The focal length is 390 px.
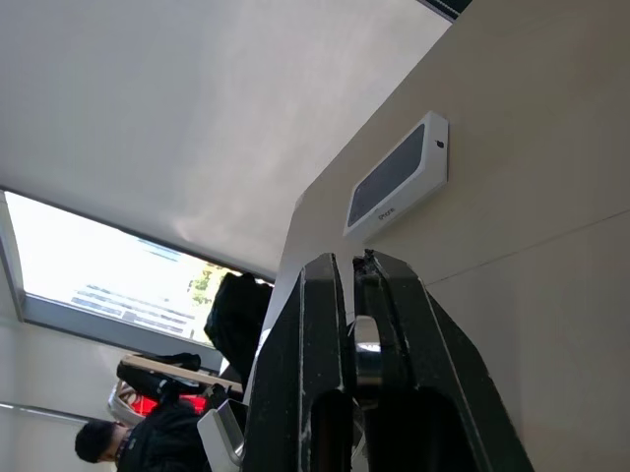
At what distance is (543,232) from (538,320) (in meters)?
0.061

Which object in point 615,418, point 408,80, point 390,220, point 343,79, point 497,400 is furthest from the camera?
point 343,79

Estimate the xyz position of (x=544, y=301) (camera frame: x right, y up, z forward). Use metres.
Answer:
(0.148, -0.042, 0.245)

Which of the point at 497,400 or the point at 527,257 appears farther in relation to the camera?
the point at 527,257

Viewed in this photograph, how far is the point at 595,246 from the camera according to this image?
22.8 cm

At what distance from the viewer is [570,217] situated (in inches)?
9.87

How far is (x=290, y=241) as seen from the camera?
906mm

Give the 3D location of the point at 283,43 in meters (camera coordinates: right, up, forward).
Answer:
(-0.059, 0.416, 0.837)

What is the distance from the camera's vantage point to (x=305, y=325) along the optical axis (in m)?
0.066

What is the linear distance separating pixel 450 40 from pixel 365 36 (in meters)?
0.302

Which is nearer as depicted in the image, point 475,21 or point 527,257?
point 527,257

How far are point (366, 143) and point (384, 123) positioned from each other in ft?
0.186

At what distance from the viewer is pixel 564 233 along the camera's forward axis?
250mm

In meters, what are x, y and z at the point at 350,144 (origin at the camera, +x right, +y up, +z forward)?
(0.077, 0.177, 0.752)

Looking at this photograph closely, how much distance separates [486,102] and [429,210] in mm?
121

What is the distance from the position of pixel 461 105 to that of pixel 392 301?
41.8 centimetres

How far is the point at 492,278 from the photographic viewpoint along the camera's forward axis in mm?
293

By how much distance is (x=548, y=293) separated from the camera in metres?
0.245

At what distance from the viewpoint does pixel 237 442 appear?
0.240 metres

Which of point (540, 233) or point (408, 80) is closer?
point (540, 233)

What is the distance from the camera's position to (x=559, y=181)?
0.269 metres

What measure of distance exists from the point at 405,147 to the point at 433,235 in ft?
0.400

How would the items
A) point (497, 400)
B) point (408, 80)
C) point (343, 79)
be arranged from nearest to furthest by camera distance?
point (497, 400) < point (408, 80) < point (343, 79)
